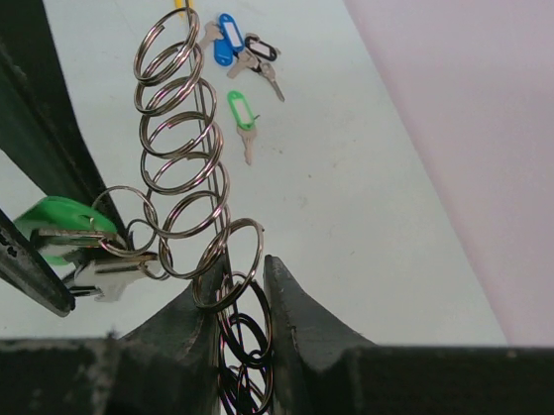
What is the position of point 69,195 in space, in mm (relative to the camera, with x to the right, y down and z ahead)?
(-56, -3, 112)

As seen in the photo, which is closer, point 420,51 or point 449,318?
point 449,318

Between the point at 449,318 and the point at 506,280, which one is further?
the point at 506,280

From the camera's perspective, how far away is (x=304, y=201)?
0.49 m

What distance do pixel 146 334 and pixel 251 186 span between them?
37.7 cm

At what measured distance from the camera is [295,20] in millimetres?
594

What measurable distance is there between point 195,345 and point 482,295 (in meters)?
0.68

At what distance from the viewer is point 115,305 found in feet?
1.08

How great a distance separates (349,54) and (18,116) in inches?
23.93

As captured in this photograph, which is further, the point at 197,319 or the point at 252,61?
the point at 252,61

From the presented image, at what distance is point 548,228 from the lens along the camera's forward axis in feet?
1.94

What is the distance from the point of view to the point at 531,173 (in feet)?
1.92

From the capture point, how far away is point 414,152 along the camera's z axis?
67.0 centimetres

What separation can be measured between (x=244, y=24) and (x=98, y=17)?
0.609 ft

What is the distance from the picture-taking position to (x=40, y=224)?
0.350ft

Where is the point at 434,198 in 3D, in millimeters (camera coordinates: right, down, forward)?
(237, -13, 663)

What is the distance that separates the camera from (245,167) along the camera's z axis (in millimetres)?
457

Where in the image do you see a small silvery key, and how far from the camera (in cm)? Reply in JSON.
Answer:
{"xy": [107, 273], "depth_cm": 12.0}
